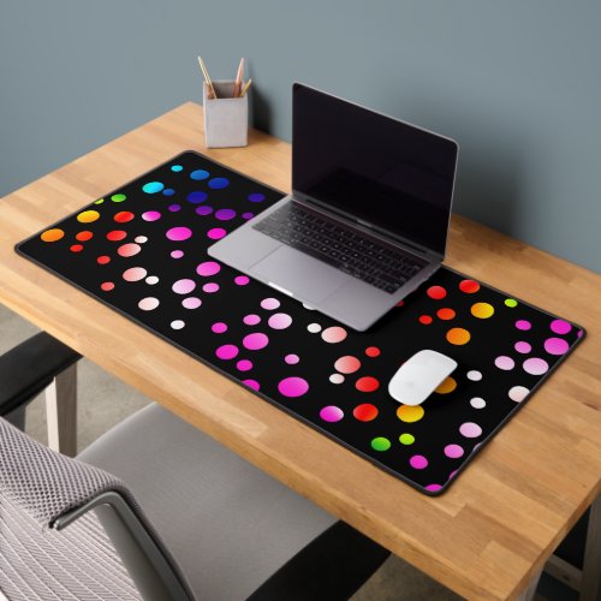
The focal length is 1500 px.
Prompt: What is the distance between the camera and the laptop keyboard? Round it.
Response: 2.2 meters.

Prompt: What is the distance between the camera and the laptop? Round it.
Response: 2.3 meters.

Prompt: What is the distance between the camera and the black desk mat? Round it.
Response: 2.1 meters.

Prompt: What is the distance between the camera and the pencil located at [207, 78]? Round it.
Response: 2.4 meters.

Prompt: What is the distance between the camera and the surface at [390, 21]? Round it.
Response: 2.2 meters.

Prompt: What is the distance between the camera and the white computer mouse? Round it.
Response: 2.0 meters.

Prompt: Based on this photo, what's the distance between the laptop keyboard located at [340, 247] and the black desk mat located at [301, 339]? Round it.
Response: 0.2 meters.

